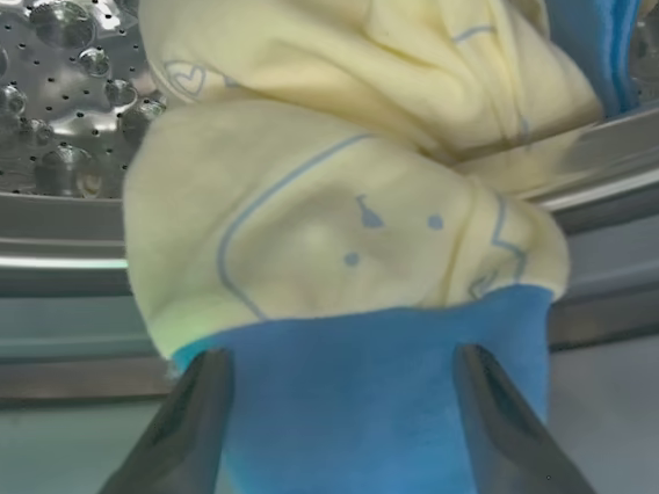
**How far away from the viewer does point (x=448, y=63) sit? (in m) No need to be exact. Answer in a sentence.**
Point (x=448, y=63) sits 0.12 m from the camera.

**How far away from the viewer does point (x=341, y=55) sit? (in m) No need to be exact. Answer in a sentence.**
Point (x=341, y=55) sits 0.12 m from the camera.

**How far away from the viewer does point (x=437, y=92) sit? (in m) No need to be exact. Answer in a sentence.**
Point (x=437, y=92) sits 0.12 m from the camera.

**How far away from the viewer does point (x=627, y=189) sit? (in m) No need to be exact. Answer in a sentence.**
Point (x=627, y=189) sits 0.11 m from the camera.

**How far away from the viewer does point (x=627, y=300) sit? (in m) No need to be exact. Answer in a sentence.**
Point (x=627, y=300) sits 0.11 m from the camera.

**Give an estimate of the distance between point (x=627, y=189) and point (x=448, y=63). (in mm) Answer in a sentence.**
The Euclidean distance from point (x=627, y=189) to point (x=448, y=63) measures 45 mm.

